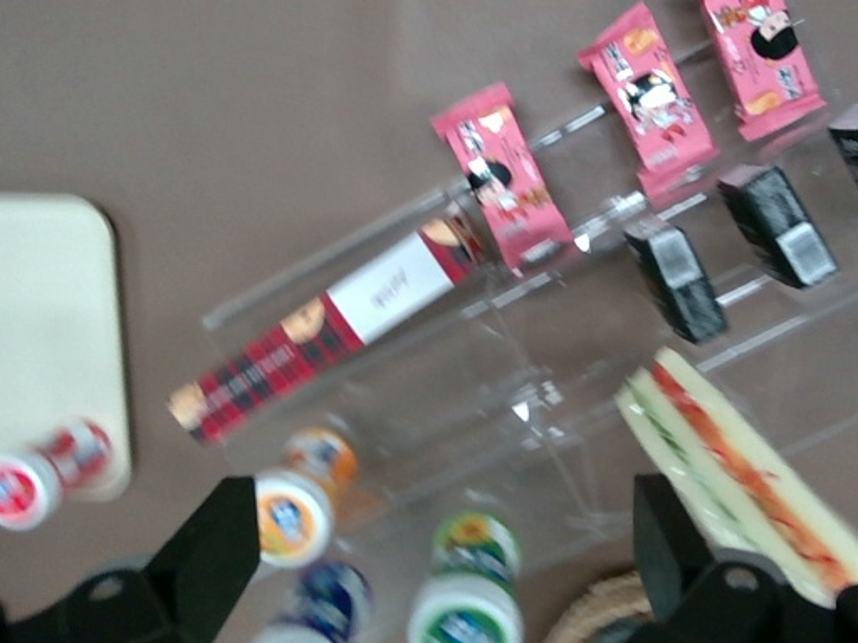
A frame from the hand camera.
By how much should the gripper move forward to bring its tips level with the sandwich at column 754, row 469?
16.0 cm

Which direction and how far sideways to align the fingertips with the sandwich at column 754, row 469?
right by 14.0 cm

